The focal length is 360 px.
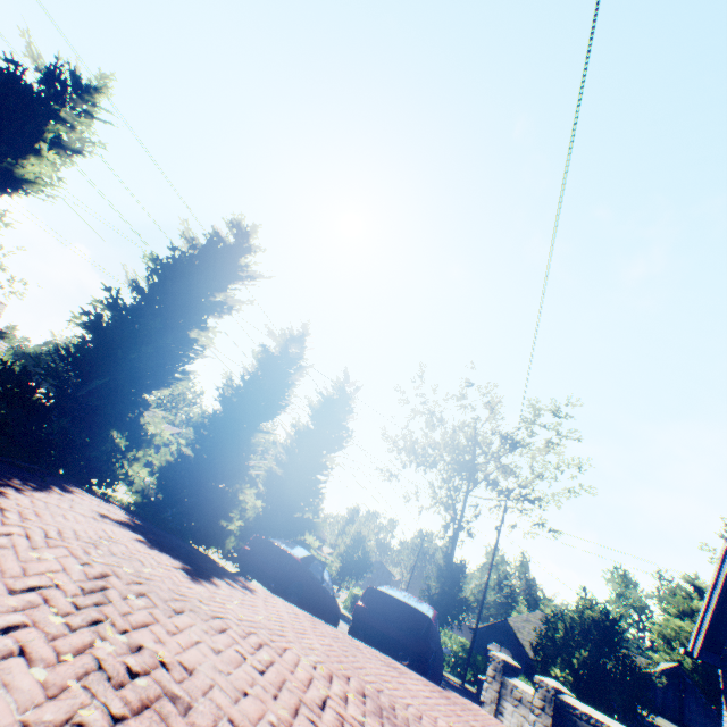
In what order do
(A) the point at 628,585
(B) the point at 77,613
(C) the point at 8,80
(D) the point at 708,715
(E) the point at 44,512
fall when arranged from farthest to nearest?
1. (A) the point at 628,585
2. (D) the point at 708,715
3. (C) the point at 8,80
4. (E) the point at 44,512
5. (B) the point at 77,613

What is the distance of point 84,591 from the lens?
2854mm

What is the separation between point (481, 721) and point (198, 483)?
1204 centimetres

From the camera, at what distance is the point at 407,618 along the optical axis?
794 centimetres

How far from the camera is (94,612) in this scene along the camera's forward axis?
104 inches

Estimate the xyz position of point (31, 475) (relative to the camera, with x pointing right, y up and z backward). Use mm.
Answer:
(-5802, -1954, -6348)

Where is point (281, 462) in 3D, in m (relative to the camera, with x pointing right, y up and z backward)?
(-4.35, -5.26, -19.22)

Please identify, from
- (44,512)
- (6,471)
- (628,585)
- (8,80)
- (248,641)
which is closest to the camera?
(248,641)

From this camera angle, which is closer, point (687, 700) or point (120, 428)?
point (120, 428)

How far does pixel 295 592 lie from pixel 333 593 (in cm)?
235

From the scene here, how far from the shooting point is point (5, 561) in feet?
8.71

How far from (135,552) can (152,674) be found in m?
2.99

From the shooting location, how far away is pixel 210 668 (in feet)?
8.95

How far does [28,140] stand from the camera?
27.1 ft

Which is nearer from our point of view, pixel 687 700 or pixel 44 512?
pixel 44 512

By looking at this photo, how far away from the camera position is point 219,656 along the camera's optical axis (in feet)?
9.81

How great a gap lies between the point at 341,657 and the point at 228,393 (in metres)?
12.9

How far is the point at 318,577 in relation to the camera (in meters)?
11.3

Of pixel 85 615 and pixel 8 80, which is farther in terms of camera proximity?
pixel 8 80

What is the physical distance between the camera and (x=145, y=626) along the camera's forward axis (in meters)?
2.83

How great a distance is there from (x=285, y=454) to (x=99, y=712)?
1932 cm

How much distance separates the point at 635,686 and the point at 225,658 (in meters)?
18.6

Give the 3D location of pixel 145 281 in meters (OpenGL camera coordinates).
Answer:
(-7.18, 2.72, -11.99)
